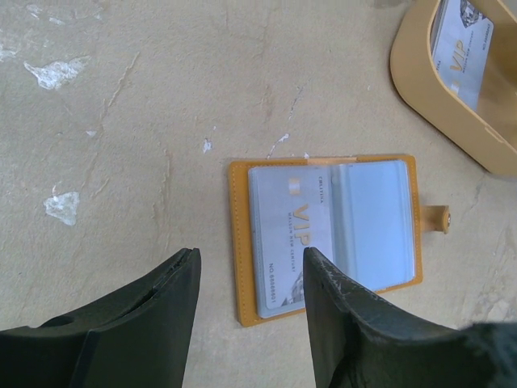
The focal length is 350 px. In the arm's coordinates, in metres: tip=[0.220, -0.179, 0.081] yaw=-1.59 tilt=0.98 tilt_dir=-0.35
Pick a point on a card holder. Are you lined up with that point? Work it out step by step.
Card holder: at (238, 171)
Going straight down, the gripper lands at: (205, 246)
Gap right in the picture ≈ 0.018 m
Gap up in the picture ≈ 0.045 m
Picture right, in the arm's axes = (cos(yaw), sin(yaw)) = (cos(-1.59), sin(-1.59)) = (-0.019, -1.000)
Picture up, in the arm's axes = (-sin(yaw), cos(yaw)) = (1.000, -0.019)
Move = gap right × picture right + gap up × picture up = 0.018 × (-0.019, -1.000) + 0.045 × (1.000, -0.019) = (0.045, -0.019) m
Target = tip + move = (0.220, -0.179) + (0.045, -0.019) = (0.265, -0.198) m
Length of the move = √(0.045² + (-0.019)²) = 0.049 m
Lined up (within 0.02 m)? 0.049 ≥ 0.02, so no
